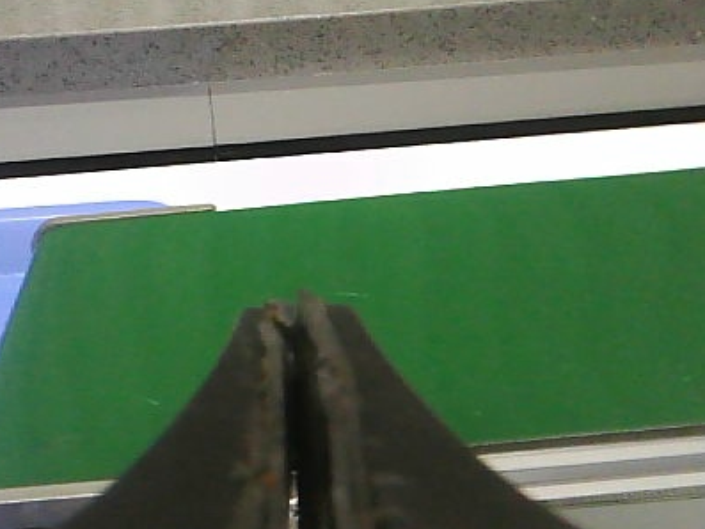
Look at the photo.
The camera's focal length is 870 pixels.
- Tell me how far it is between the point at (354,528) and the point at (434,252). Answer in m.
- 0.279 m
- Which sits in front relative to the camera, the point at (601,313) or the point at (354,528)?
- the point at (354,528)
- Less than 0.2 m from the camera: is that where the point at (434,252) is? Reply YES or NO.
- NO
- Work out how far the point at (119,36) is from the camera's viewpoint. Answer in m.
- 0.514 m
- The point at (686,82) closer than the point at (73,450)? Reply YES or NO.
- NO
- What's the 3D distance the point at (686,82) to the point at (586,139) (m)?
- 0.083 m
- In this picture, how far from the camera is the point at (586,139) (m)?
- 0.569 m
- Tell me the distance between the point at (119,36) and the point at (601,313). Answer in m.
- 0.341 m
